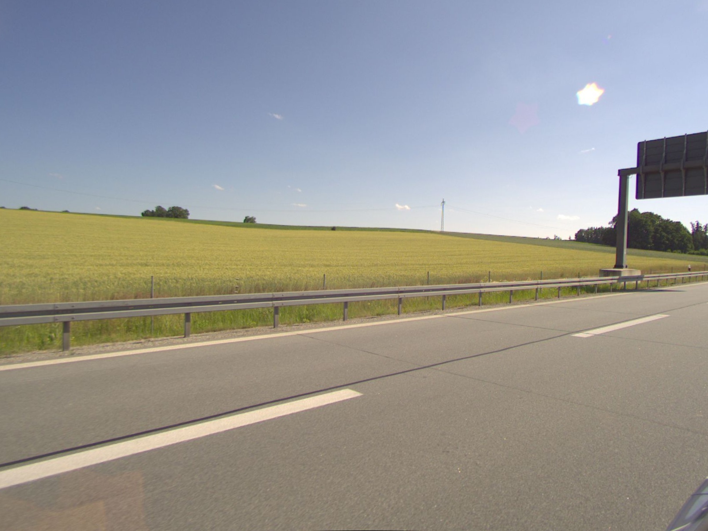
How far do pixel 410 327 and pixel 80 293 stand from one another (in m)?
18.9

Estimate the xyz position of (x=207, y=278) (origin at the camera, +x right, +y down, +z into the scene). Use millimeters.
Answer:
(-8610, 719, 26136)

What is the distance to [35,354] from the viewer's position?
7228 millimetres

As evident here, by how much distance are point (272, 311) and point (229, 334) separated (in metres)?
2.81

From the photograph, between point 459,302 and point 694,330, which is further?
point 459,302

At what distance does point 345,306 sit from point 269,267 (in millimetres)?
21488

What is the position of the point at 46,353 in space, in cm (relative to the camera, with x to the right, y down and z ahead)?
(-501, 138, 735)

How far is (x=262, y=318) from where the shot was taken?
11.8 metres

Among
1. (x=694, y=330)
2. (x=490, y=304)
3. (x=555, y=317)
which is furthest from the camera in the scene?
(x=490, y=304)

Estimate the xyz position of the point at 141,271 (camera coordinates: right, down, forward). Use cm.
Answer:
(-1288, 34, 2718)

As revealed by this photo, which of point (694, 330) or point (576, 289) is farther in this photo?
point (576, 289)

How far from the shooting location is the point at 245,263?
3662 cm

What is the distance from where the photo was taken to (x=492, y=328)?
9746 millimetres

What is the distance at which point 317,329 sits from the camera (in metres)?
9.47

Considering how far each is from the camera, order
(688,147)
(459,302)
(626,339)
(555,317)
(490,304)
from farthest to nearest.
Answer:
1. (688,147)
2. (459,302)
3. (490,304)
4. (555,317)
5. (626,339)

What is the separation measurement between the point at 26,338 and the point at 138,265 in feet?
76.0

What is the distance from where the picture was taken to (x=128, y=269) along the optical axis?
89.1 feet

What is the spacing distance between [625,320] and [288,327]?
8497 mm

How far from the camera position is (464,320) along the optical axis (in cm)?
1114

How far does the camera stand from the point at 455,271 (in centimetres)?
4196

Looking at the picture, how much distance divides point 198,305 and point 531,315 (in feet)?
28.5

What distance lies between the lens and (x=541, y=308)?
13861mm

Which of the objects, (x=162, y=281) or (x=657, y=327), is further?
(x=162, y=281)
